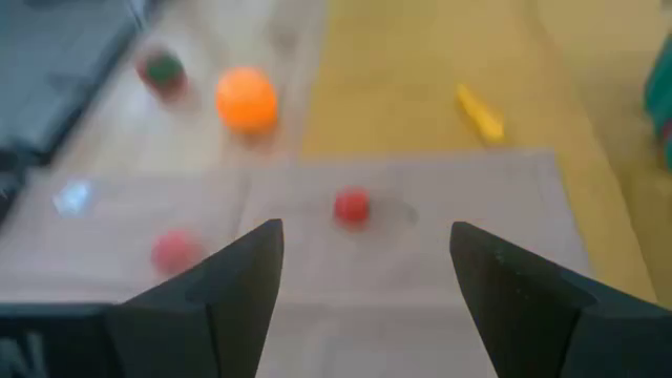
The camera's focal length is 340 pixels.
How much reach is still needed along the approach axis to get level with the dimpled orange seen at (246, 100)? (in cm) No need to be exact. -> 19
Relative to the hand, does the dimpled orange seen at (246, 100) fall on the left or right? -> left
